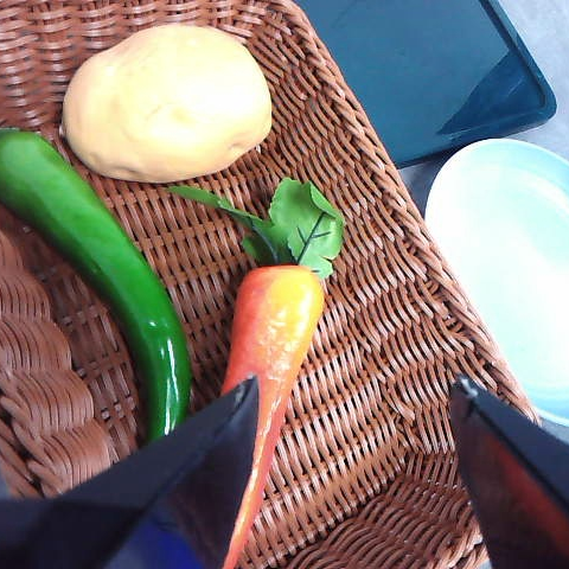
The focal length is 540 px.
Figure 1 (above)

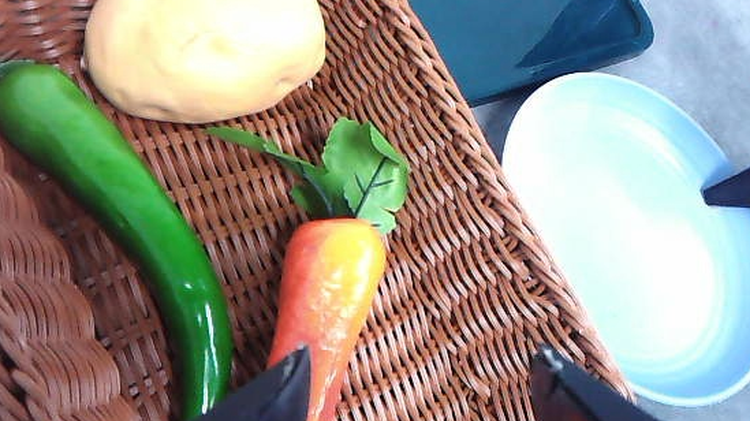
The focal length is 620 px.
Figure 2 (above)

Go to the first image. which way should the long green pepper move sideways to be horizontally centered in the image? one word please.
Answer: right
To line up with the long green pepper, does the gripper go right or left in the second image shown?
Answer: left
